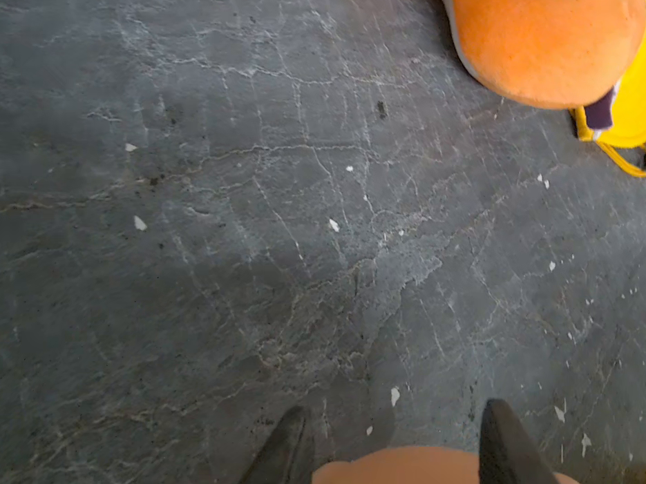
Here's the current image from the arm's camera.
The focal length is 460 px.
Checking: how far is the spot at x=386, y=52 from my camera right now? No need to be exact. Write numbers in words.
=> Twenty-three centimetres
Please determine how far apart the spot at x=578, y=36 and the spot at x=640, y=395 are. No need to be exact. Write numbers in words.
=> Twenty-two centimetres
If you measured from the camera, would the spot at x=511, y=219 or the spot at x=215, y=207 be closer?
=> The spot at x=215, y=207
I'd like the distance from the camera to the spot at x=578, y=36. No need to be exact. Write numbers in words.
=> Twenty-one centimetres
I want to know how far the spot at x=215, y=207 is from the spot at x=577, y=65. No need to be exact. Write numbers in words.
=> Nineteen centimetres
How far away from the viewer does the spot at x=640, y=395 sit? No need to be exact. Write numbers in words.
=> Twenty-eight centimetres
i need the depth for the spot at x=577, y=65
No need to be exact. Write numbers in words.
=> Twenty-two centimetres
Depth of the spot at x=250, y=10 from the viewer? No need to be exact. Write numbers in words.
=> Twenty centimetres
